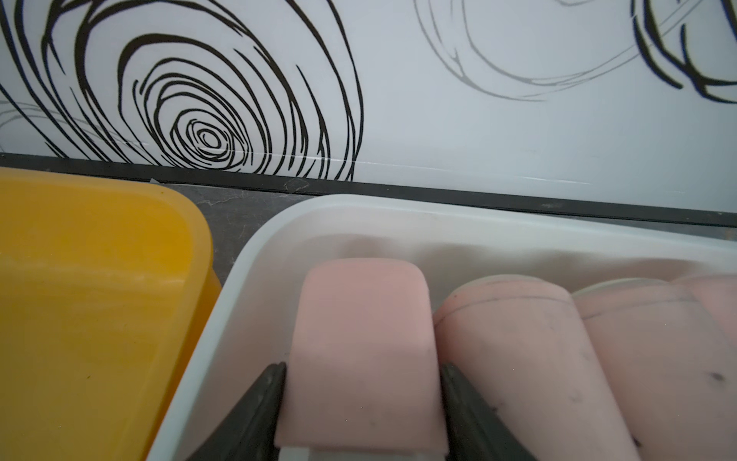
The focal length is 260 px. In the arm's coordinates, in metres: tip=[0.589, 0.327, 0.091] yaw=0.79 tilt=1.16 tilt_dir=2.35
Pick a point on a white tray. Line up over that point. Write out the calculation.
White tray: pixel (247, 279)
Going straight down, the gripper lands at: (362, 376)
Offset right in the picture: about -0.051 m
Offset up in the picture: about 0.034 m
Picture right, in the arm's axes = (cos(yaw), sin(yaw)) = (cos(0.79), sin(0.79)) = (0.704, 0.710)
Picture up, in the arm's axes = (-sin(yaw), cos(yaw)) = (-0.710, 0.704)
Move = offset right * picture right + offset up * picture up = -0.051 * (0.704, 0.710) + 0.034 * (-0.710, 0.704) = (-0.060, -0.012) m
New position = tip + move = (0.589, 0.327) + (-0.060, -0.012) = (0.529, 0.315) m
Distance to move = sqrt((-0.060)^2 + (-0.012)^2) = 0.061 m
Lined up to begin with (within 0.02 m)? 0.061 >= 0.02, so no
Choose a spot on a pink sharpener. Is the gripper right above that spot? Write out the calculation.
Pink sharpener: pixel (359, 311)
Going straight down, the gripper lands at: (362, 376)
Offset right in the picture: about -0.002 m
Offset up in the picture: about 0.013 m
Picture right, in the arm's axes = (cos(yaw), sin(yaw)) = (cos(0.79), sin(0.79)) = (0.704, 0.710)
Picture up, in the arm's axes = (-sin(yaw), cos(yaw)) = (-0.710, 0.704)
Move = offset right * picture right + offset up * picture up = -0.002 * (0.704, 0.710) + 0.013 * (-0.710, 0.704) = (-0.011, 0.008) m
New position = tip + move = (0.589, 0.327) + (-0.011, 0.008) = (0.578, 0.335) m
Distance to move = sqrt((-0.011)^2 + 0.008^2) = 0.014 m
Lined up (within 0.02 m)? 0.014 < 0.02, so yes
